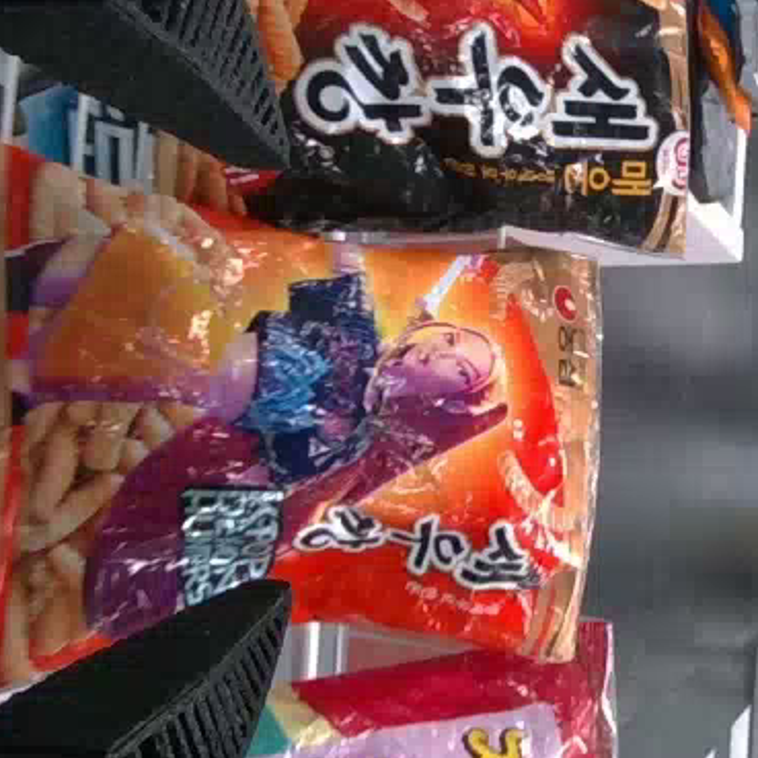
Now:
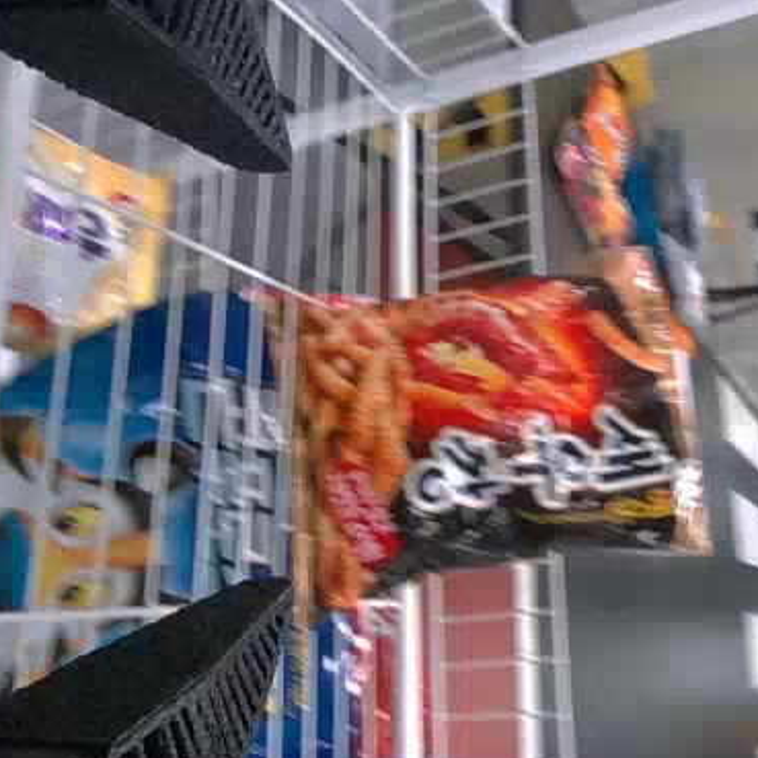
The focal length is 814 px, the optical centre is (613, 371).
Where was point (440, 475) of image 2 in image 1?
[342, 85]
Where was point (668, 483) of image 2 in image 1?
[649, 155]
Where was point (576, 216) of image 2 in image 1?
out of view
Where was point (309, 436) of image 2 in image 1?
hidden
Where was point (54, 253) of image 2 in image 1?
out of view
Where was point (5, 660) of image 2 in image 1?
out of view
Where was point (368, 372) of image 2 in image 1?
out of view
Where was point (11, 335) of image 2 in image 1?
out of view
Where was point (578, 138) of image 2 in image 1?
out of view
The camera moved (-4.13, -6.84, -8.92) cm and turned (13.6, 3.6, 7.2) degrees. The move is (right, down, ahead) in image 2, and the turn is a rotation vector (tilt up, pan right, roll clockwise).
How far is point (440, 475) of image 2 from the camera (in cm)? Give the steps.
Same point in image 1: (342, 85)
Lens distortion: small
With the camera's turn undone = (342, 85) rotated by (-13.6, -3.6, -7.2) degrees = (277, 322)
Parallax in x = 277 − 440 = -163 px
Pixels from centre = 277 − 613 = -336 px
Depth = (focal length × move right − pixels from centre × move ahead) / parallax = (814 × (-4.13) − (-336) × (-8.92)) / (-163) = (-3361.82 − 2997.12) / (-163) = -6358.94 / (-163) = 39.0 cm
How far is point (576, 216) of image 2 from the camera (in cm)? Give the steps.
Same point in image 1: out of view, so can't triangulate
Estimated depth ≈ 138.5 cm
